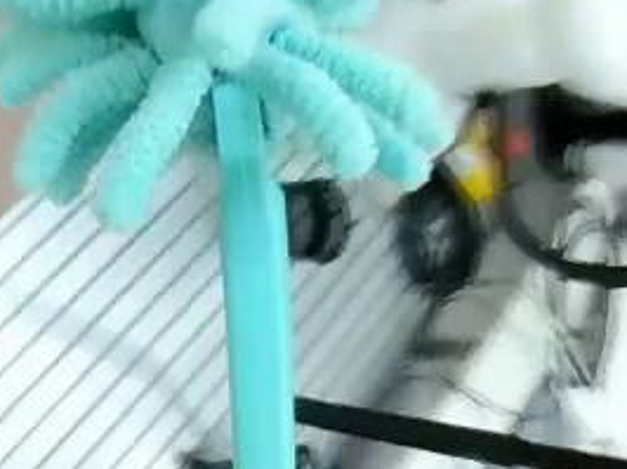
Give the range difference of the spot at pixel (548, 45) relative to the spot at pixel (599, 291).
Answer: -0.440 m
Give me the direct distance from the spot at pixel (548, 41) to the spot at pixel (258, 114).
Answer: 0.704 m
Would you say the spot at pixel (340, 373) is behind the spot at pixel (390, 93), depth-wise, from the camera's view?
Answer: yes
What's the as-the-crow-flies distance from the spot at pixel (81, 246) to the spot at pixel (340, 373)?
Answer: 0.375 m
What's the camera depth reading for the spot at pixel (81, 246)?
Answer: 0.750 m
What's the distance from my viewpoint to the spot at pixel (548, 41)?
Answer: 0.775 m
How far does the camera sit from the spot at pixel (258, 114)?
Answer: 0.131 m
